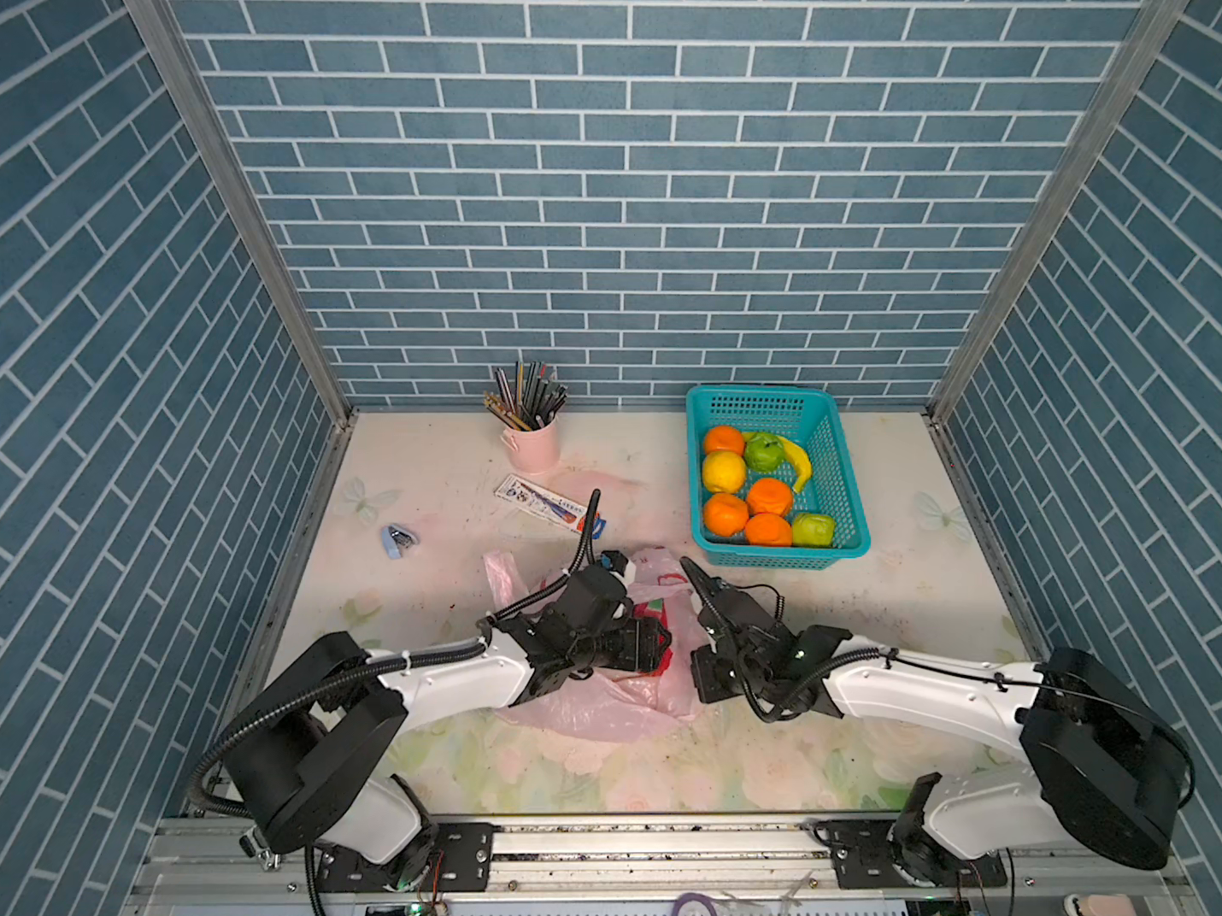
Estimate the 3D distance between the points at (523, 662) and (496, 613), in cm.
9.6
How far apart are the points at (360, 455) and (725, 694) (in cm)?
78.5
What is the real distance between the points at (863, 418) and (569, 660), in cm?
83.2
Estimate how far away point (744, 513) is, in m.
1.01
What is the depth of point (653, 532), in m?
1.08
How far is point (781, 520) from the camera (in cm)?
100.2
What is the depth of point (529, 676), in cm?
61.8
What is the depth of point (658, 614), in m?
0.87
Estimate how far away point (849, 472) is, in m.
1.00
